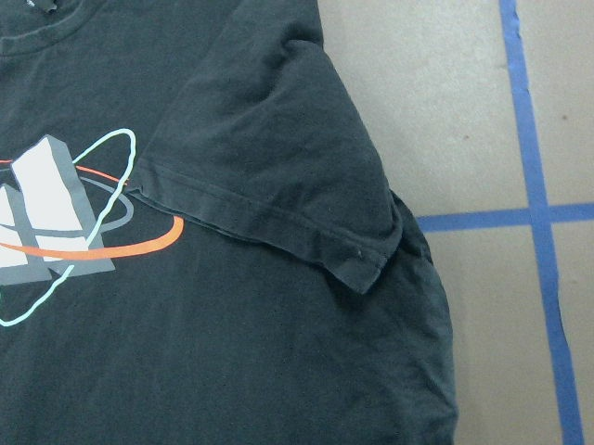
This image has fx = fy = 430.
Along the viewing direction, how far away is the surface at (284,185)?
Options: 25.1 cm | 17.1 cm | 11.7 cm
Answer: 25.1 cm
Between the surface at (122,229) and the surface at (560,161), which is nearer the lens?
Options: the surface at (122,229) | the surface at (560,161)
Answer: the surface at (560,161)
Distance of the surface at (560,161) relative to the surface at (498,321)?
Options: 5.3 cm | 9.7 cm
Answer: 9.7 cm
Assess if the surface at (488,193) is at a larger distance from the camera than the surface at (74,236).
Options: Yes | No
Answer: No
Give the 3D distance separating the surface at (488,193) and the surface at (74,236).
Options: 57.4 cm | 39.7 cm | 27.5 cm
Answer: 27.5 cm
The surface at (376,286) to the surface at (122,229), how far?
Options: 17.7 cm | 32.5 cm
Answer: 17.7 cm
Give me the depth of the surface at (498,321).
Options: 11.7 cm | 23.2 cm
Answer: 23.2 cm
